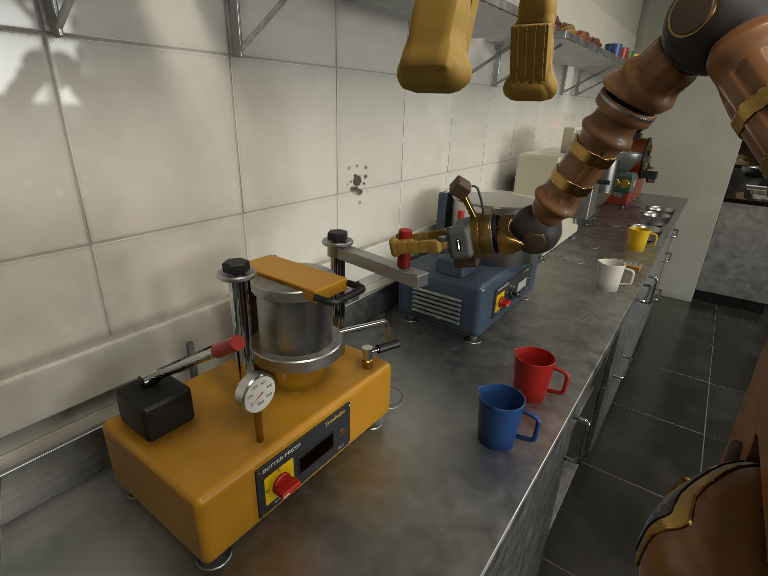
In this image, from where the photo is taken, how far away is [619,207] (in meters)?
3.217

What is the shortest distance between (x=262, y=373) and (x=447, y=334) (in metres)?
0.794

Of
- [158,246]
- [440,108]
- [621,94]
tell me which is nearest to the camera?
[621,94]

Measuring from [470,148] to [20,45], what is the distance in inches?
56.35

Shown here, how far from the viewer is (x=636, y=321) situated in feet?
7.896

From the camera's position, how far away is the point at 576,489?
1981mm

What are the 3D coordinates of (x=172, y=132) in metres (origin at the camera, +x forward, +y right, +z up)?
(0.801, -0.375, 0.276)

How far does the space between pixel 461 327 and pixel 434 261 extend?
0.761 ft

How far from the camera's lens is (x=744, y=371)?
9.634ft

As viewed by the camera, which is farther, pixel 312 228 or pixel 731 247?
pixel 731 247

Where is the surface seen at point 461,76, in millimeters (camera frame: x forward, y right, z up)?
(173, 30, 81)

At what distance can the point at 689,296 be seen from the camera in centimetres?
397.3

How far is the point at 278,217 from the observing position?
1050 millimetres

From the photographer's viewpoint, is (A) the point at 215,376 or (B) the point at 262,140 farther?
(B) the point at 262,140

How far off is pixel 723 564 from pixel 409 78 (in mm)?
237

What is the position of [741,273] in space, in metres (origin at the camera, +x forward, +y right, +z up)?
(3.772, 2.986, 0.121)

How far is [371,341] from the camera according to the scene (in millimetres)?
1309

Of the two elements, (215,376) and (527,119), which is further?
(527,119)

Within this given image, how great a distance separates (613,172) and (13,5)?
2184mm

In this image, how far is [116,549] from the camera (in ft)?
2.254

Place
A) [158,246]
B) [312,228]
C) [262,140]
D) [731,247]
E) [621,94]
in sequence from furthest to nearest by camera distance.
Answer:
[731,247], [312,228], [262,140], [158,246], [621,94]

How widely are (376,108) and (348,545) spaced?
1041mm

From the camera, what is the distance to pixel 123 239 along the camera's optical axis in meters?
0.778
